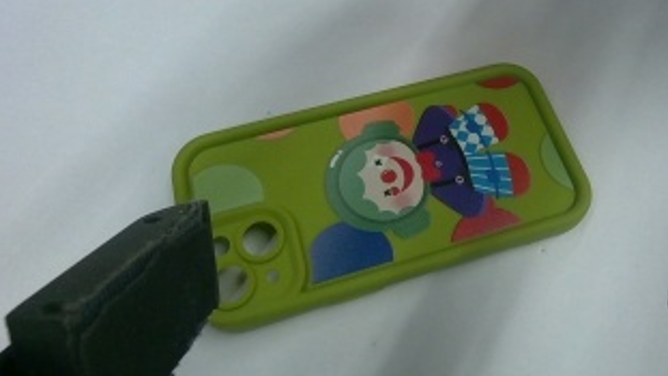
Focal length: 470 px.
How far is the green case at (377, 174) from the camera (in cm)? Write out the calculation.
True size ≈ 7.3 cm
Opposite edges: (356, 100), (407, 278)
Size in the image = √((407 − 356)² + (278 − 100)²) = 185 px
Distance from the camera = focal length × true size / size in the image = 470 × 7.3 / 185 = 18.5 cm
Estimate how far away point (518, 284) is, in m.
0.175
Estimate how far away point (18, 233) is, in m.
0.176
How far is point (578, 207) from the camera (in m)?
0.173
